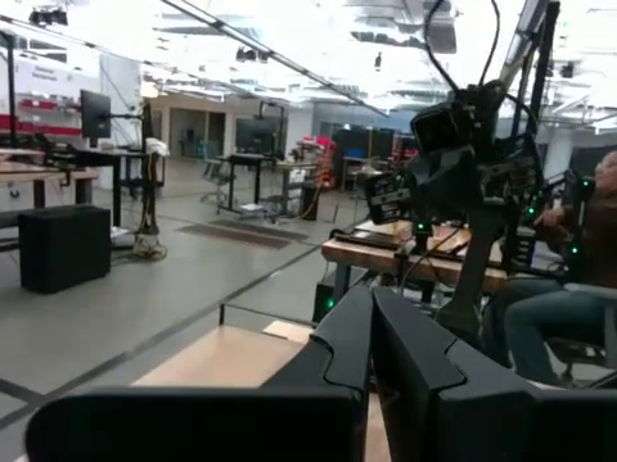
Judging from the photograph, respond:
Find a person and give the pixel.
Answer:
(607,258)

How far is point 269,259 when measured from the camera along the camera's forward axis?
13.944 ft

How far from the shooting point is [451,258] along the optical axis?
66.51 inches

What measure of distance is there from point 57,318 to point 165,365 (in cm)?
267.1

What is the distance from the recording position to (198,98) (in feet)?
18.636

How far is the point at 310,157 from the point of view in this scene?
5.665 m

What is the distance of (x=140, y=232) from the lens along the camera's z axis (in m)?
4.336

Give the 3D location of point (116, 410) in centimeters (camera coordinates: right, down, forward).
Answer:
(-1.6, 1.5, 3.5)

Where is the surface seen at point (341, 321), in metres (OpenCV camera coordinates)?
(0.006, 0.018, 0.080)

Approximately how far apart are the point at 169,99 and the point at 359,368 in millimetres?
6155

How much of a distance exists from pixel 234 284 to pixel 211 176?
9.676 feet

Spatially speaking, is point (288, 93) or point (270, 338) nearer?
point (270, 338)

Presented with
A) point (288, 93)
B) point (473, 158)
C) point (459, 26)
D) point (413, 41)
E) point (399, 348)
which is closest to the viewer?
point (399, 348)

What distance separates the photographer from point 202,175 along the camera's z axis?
6172 mm

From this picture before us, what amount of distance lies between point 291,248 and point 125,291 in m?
1.931

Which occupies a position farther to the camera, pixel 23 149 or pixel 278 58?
pixel 278 58

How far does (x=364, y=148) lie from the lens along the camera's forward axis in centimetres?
549.0

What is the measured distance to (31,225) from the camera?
2998 mm
